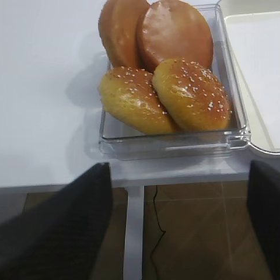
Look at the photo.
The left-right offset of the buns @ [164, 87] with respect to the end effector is 0.9 cm to the left.
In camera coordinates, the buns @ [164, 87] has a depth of 24.7 cm.
